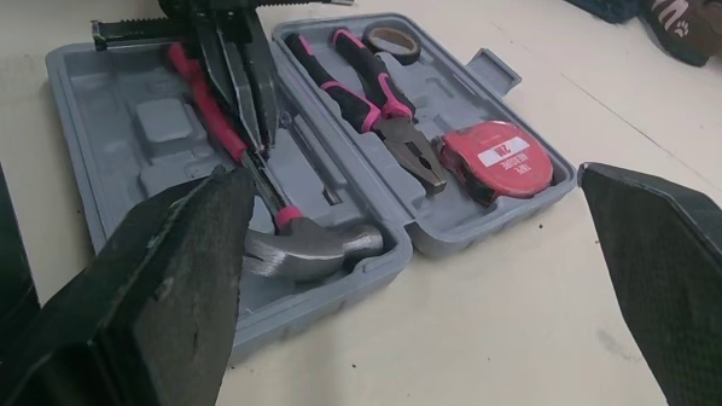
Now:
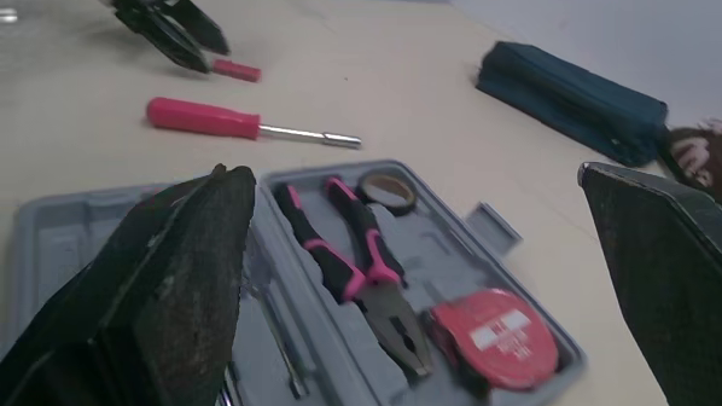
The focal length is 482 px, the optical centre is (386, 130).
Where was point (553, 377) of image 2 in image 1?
[549, 188]
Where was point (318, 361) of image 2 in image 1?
[348, 177]
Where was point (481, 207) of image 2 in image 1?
[483, 52]
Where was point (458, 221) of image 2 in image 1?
[460, 66]
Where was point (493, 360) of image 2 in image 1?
[498, 174]
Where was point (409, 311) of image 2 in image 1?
[423, 138]
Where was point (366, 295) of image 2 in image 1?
[383, 126]
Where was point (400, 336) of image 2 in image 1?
[416, 158]
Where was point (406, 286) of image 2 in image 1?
[416, 122]
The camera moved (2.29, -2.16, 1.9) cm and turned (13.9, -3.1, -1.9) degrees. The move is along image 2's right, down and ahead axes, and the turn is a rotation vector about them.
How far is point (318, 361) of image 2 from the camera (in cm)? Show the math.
Same point in image 1: (348, 177)
Lens distortion: small
Without the rotation = (348, 177) rotated by (-13.9, 3.1, 1.9) degrees = (369, 299)
Parallax in y = 299 - 361 = -62 px
Pixels from centre = 299 - 130 = 169 px
Depth = (focal length * move down - pixels from centre * move ahead) / parallax = (482 * (-2.16) - 169 * 1.9) / (-62) = (-1041.12 - 321.1) / (-62) = -1362.22 / (-62) = 22.0 cm
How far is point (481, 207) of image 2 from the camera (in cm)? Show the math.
Same point in image 1: (483, 52)
Lens distortion: small
Without the rotation = (483, 52) rotated by (-13.9, 3.1, 1.9) degrees = (510, 173)
Parallax in y = 173 - 207 = -34 px
Pixels from centre = 173 - 130 = 43 px
Depth = (focal length * move down - pixels from centre * move ahead) / parallax = (482 * (-2.16) - 43 * 1.9) / (-34) = (-1041.12 - 81.7) / (-34) = -1122.82 / (-34) = 33.0 cm
